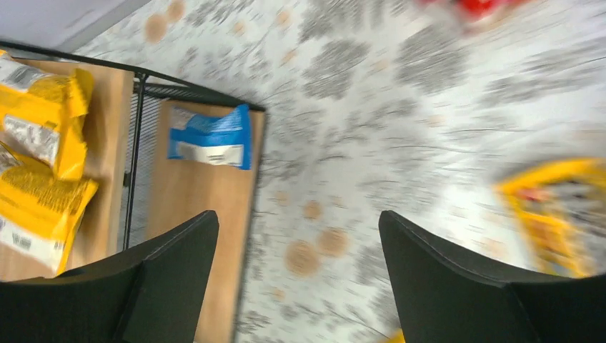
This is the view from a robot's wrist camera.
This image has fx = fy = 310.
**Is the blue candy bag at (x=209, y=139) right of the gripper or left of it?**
Hmm, left.

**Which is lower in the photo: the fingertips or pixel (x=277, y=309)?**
In the photo, pixel (x=277, y=309) appears lower than the fingertips.

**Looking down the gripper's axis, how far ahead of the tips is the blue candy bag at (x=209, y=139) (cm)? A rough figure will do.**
Roughly 15 centimetres.

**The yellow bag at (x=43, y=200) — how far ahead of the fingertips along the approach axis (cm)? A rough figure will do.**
About 3 centimetres.

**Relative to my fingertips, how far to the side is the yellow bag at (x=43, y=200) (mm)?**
Should be 160 millimetres left.

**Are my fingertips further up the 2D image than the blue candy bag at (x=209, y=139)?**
No.

